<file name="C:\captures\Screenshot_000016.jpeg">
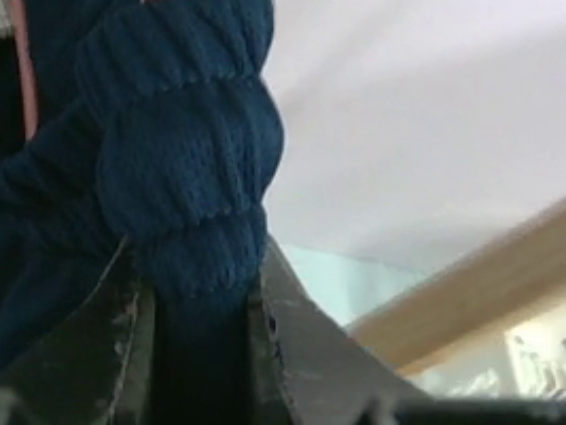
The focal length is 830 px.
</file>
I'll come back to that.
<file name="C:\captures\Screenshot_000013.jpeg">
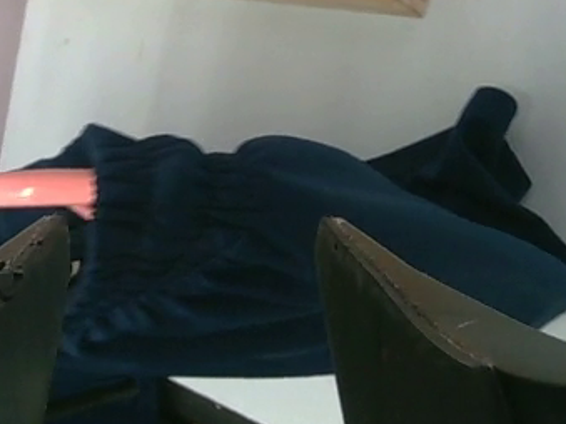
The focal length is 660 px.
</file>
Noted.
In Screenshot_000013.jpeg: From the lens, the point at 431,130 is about nineteen inches away.
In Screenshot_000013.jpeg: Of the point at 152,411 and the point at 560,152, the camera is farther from the point at 152,411.
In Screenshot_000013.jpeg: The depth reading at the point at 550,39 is eighteen inches.
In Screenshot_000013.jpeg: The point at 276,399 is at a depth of twenty-two inches.
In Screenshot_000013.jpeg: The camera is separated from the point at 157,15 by twenty-six inches.
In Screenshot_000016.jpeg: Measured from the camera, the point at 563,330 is forty-four inches away.
